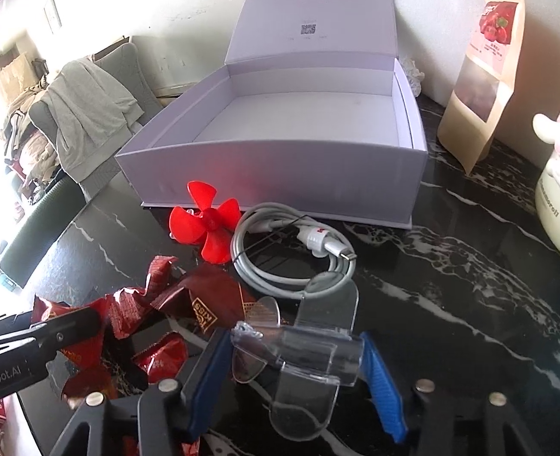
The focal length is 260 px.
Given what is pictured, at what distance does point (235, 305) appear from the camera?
130mm

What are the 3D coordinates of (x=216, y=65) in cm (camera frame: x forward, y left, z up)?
(71.4, 20.8, 52.7)

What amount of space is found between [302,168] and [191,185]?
68 mm

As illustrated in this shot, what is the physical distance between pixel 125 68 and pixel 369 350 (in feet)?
3.488

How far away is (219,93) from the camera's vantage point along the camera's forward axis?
1.003ft

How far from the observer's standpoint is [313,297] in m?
0.120

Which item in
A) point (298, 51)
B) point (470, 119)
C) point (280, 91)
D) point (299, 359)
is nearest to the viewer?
point (299, 359)

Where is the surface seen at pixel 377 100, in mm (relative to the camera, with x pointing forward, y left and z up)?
(275, -113, 157)

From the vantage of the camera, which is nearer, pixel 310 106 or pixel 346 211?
pixel 346 211

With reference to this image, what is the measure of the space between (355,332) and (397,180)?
8.4 centimetres

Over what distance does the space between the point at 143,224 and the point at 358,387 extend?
20.3cm

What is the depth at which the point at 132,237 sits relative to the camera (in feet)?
0.653

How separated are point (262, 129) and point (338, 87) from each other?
12.3cm

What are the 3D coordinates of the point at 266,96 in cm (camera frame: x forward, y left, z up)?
(32.5, 2.0, 17.8)

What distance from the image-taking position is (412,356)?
0.106m

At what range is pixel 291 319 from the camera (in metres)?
0.132

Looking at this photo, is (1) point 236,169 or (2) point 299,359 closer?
(2) point 299,359

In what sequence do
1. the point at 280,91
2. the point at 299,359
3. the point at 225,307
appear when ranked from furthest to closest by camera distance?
the point at 280,91 → the point at 225,307 → the point at 299,359

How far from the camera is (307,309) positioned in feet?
0.377

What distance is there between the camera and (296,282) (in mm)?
131

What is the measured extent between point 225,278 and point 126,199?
0.173 meters

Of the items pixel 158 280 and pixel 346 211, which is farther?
pixel 346 211

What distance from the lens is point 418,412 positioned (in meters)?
0.054
